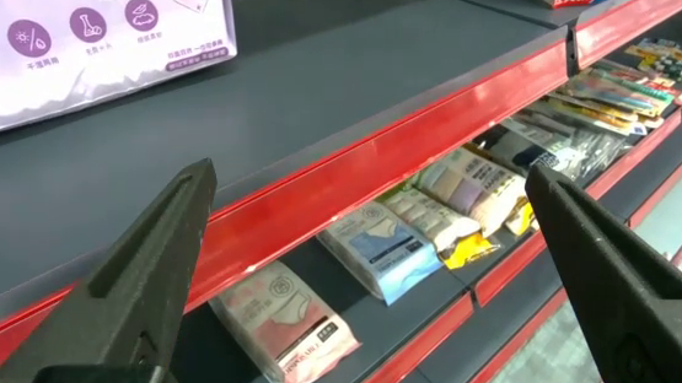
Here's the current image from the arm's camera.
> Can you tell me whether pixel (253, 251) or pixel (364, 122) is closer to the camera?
pixel (253, 251)
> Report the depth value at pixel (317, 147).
around 0.242 m
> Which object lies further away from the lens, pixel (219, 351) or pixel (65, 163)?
pixel (219, 351)
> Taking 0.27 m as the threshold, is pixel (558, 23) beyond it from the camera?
yep
